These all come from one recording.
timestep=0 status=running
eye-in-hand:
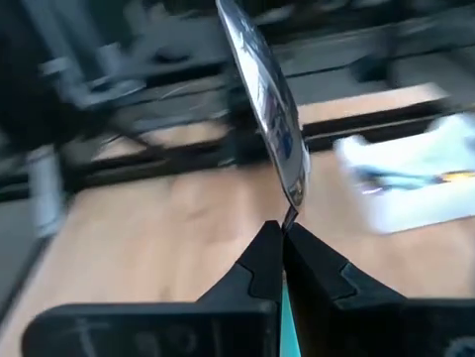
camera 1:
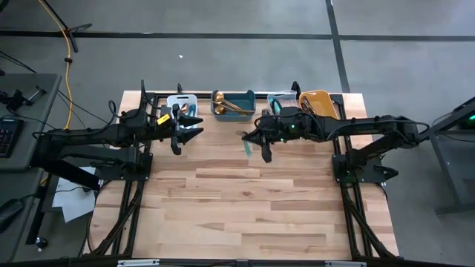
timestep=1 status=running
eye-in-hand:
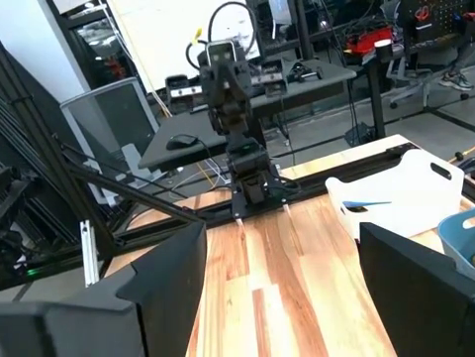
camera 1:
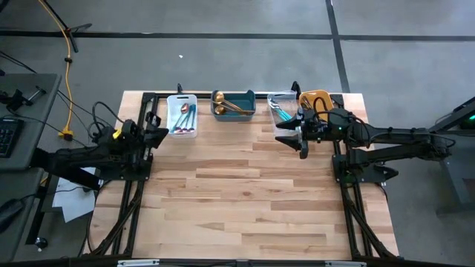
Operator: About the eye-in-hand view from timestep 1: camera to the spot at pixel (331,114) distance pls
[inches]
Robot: 142.6 inches
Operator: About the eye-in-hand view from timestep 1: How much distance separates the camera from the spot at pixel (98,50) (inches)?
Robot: 133.8 inches
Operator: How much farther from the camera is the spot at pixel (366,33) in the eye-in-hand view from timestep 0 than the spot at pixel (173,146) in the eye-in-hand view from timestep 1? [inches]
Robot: 81.2 inches
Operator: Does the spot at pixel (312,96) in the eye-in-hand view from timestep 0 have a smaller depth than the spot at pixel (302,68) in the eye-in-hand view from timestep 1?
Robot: nope
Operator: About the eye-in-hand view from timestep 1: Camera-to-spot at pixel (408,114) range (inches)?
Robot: 116.5 inches
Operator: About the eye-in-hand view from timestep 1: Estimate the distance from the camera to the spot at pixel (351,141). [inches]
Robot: 109.7 inches
